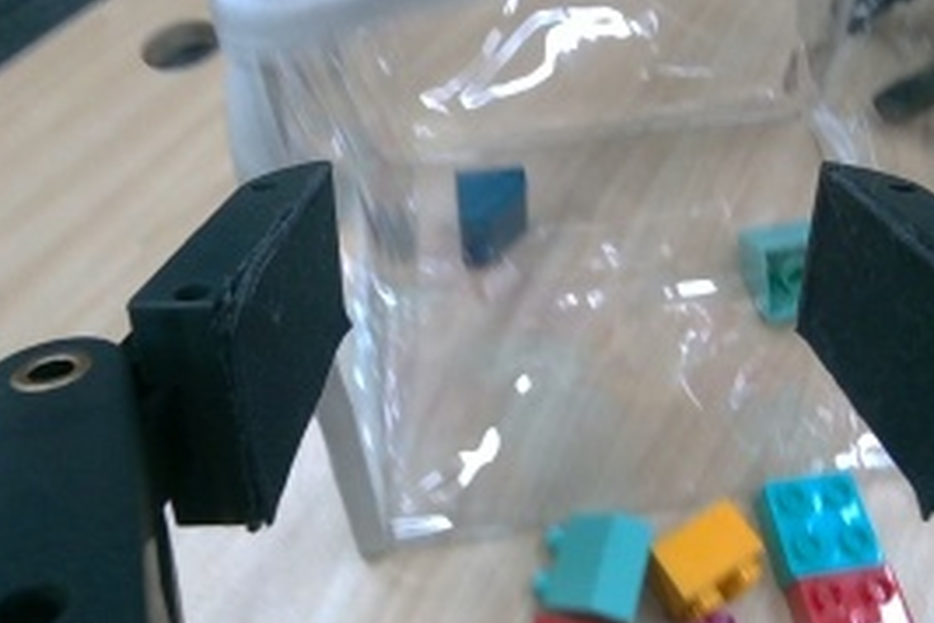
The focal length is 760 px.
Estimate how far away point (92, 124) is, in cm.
42.4
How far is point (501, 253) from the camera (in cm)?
35.4
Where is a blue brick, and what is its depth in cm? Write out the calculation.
Position in the image: (813, 516)
Edge pixels: (806, 478), (828, 573)
Span in the image = sqrt((828 - 806)^2 + (573 - 478)^2) = 98 px
Real span: about 3.1 cm
Distance = focal length * real span / span in the image = 760 * 3.1 / 98 = 24.0 cm
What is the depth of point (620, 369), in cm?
31.5
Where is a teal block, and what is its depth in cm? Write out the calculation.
Position in the image: (771, 246)
Edge pixels: (774, 225), (774, 323)
Span in the image = 323 - 225 = 98 px
Real span: about 4.2 cm
Distance = focal length * real span / span in the image = 760 * 4.2 / 98 = 32.6 cm
